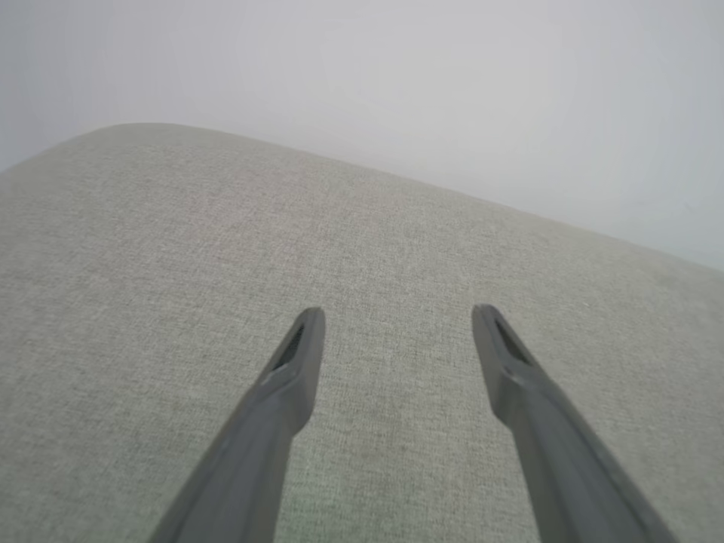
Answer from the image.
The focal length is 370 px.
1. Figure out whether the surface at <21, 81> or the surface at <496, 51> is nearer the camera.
surface at <496, 51>
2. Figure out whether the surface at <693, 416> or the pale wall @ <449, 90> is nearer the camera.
surface at <693, 416>
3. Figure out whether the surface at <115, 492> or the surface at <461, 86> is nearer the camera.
surface at <115, 492>
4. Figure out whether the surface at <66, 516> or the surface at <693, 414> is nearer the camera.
surface at <66, 516>
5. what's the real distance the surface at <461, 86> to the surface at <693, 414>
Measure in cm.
43.1
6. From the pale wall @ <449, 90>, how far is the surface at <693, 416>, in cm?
43.5
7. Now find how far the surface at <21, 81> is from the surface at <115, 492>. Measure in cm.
64.1
